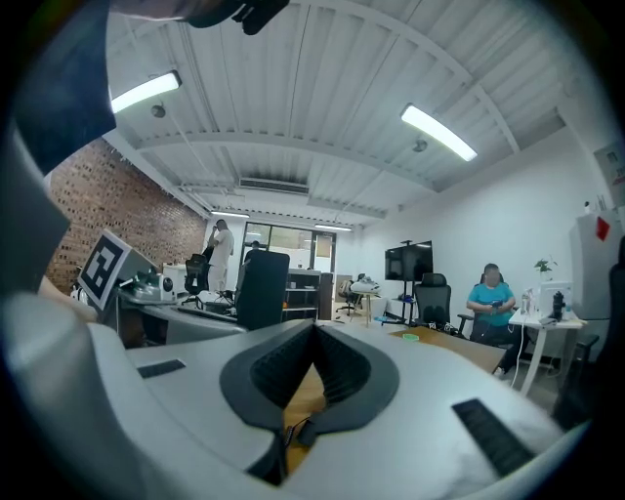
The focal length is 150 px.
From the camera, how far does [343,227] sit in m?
4.662

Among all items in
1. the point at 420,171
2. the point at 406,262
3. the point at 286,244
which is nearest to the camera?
the point at 420,171

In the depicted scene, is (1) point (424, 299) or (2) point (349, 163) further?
(2) point (349, 163)

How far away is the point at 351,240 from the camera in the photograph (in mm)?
4681

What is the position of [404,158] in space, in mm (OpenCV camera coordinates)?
(1553, -1485, 2024)

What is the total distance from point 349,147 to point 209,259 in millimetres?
3415

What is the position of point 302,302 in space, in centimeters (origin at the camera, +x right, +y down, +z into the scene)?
(-16.4, 90.7, 233.5)

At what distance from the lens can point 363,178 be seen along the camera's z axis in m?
2.703

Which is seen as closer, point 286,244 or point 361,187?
point 361,187

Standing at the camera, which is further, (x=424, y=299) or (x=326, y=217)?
(x=326, y=217)

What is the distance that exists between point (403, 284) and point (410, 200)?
2.039 metres

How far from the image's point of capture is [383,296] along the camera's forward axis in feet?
11.652

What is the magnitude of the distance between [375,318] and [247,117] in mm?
4364

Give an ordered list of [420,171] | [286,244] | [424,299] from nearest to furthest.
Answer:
[424,299] → [420,171] → [286,244]

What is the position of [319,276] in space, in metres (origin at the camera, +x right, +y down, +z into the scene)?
(0.129, 0.506, 2.472)

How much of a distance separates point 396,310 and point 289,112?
422.1 centimetres

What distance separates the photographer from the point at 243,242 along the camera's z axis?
173.94 inches

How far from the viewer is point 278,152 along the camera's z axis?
7.276ft

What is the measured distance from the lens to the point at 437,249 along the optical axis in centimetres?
241.5

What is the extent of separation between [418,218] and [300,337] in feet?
12.449

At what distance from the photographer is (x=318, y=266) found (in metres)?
4.435

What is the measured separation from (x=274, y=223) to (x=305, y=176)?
2.089 metres

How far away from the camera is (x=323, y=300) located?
2.469 m
